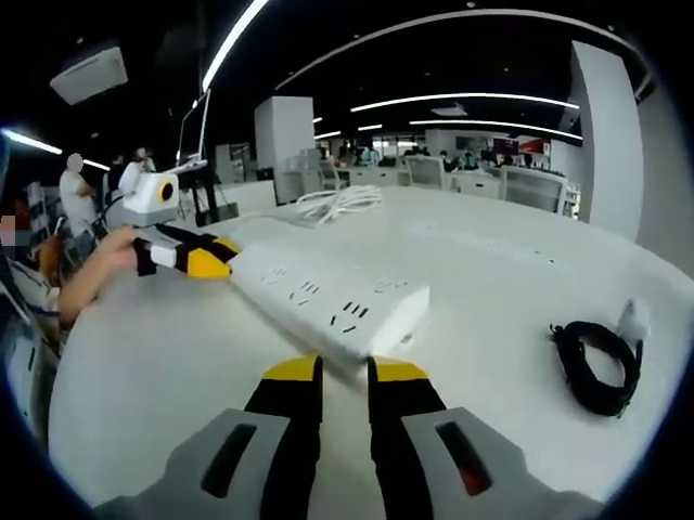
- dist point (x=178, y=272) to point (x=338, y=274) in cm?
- around 26.5 centimetres
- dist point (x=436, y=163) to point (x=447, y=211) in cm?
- around 162.7 centimetres
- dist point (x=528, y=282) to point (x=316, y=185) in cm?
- around 334.5 centimetres
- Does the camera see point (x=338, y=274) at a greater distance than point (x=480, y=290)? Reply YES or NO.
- NO
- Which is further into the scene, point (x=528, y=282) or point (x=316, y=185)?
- point (x=316, y=185)
